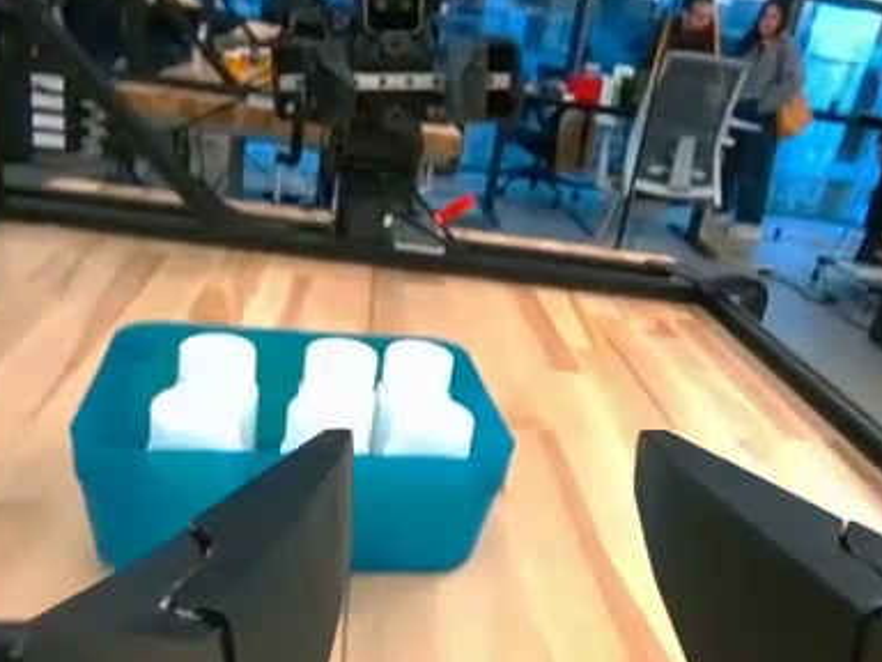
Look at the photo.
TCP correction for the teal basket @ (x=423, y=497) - Left by 0.7 inches / down by 4.6 inches.
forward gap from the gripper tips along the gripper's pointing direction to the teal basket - 7.1 inches.
